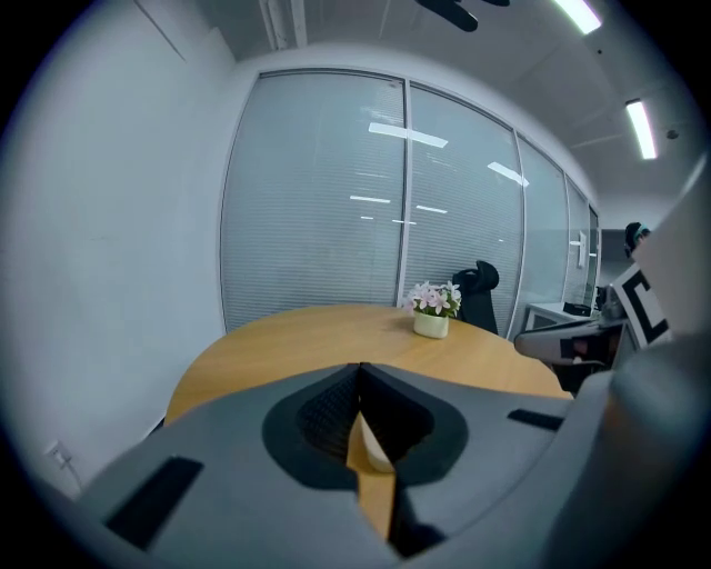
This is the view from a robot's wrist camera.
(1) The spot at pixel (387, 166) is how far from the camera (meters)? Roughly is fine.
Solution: 0.83 meters
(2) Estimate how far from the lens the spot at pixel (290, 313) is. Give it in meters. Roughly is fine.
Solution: 0.67 meters
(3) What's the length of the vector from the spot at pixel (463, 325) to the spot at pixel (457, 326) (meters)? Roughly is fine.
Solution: 0.05 meters
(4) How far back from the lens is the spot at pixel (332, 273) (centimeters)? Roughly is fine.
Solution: 89 centimeters
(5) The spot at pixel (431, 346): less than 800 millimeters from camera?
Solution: yes
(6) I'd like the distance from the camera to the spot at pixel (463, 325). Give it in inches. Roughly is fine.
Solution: 26 inches
